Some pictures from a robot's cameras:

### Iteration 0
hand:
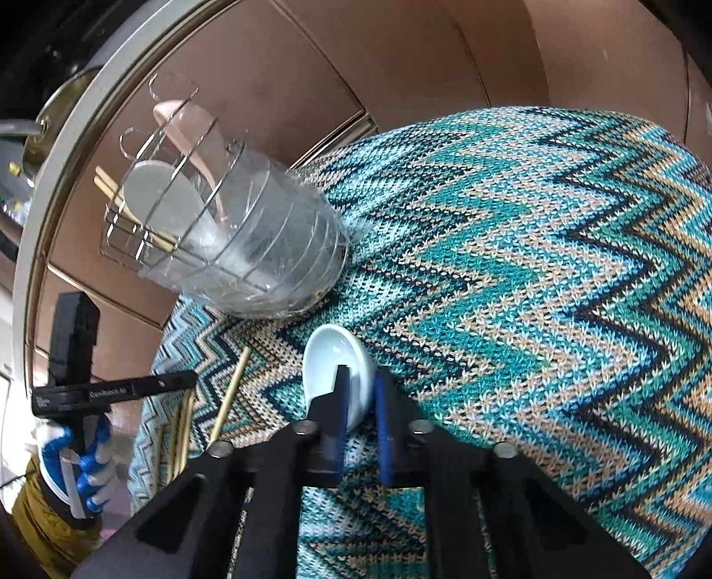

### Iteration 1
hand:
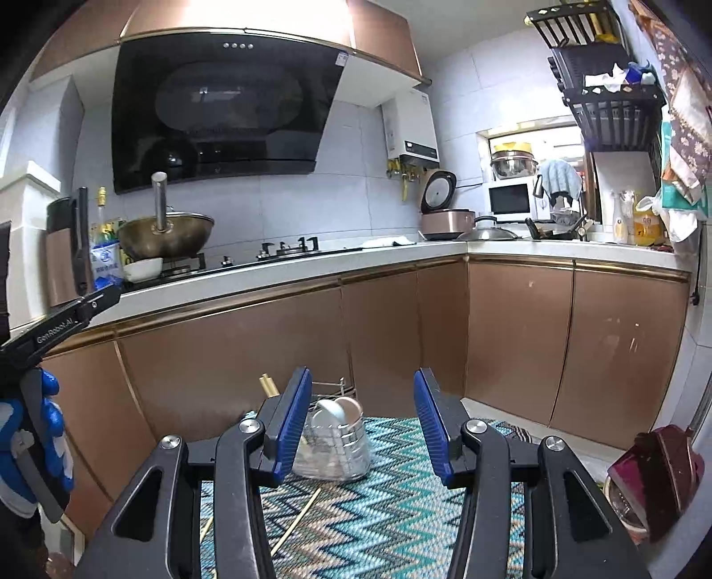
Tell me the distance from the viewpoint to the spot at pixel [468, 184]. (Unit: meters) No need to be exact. 1.50 m
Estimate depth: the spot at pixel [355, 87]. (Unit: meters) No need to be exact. 1.07 m
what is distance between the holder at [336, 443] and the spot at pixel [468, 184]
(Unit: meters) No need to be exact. 1.63 m
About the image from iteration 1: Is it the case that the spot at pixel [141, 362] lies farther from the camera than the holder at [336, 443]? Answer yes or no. yes
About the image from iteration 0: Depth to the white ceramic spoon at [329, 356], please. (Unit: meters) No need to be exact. 0.13 m
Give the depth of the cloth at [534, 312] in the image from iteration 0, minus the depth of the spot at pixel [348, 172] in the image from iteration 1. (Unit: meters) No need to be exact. -1.21 m
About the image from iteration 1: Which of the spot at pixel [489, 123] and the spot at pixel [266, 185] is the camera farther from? the spot at pixel [489, 123]
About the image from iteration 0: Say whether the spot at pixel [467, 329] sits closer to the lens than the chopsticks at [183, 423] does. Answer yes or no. yes
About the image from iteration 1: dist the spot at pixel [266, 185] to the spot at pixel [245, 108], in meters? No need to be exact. 0.40 m
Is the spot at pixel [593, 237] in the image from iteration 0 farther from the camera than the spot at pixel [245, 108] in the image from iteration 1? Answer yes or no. no
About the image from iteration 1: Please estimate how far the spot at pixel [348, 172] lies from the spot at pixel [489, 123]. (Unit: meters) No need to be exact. 0.93 m
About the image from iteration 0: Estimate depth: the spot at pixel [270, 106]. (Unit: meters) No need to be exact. 0.32 m
